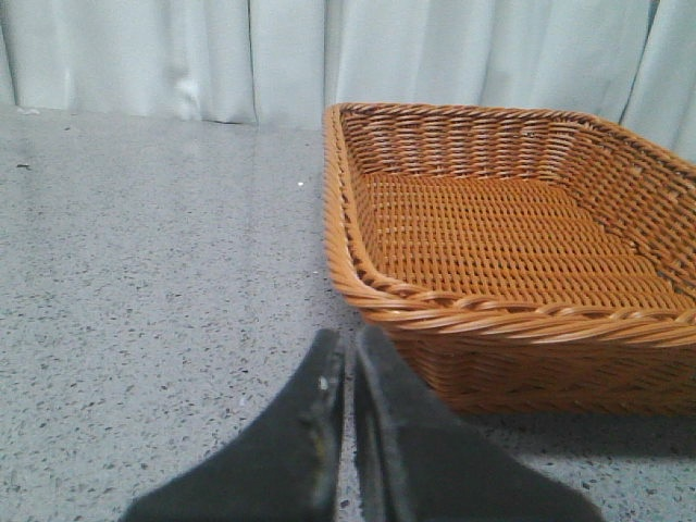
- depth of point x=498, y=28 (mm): 608
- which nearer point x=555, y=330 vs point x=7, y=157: point x=555, y=330
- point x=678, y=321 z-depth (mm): 171
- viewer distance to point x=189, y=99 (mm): 632
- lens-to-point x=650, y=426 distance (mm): 222
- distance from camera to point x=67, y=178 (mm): 435
